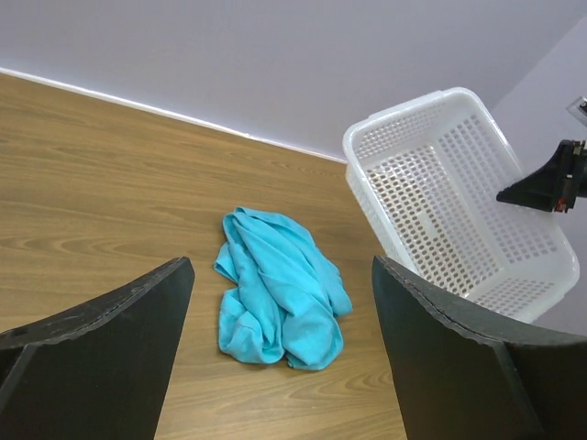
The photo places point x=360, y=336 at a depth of 57.0 cm.
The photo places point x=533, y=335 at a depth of 6.7 cm.
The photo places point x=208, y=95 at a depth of 69.0 cm.
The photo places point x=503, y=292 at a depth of 54.8 cm.
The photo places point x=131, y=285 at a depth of 11.0 cm.
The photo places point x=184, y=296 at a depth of 14.5 cm.
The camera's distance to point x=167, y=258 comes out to 48.6 cm.
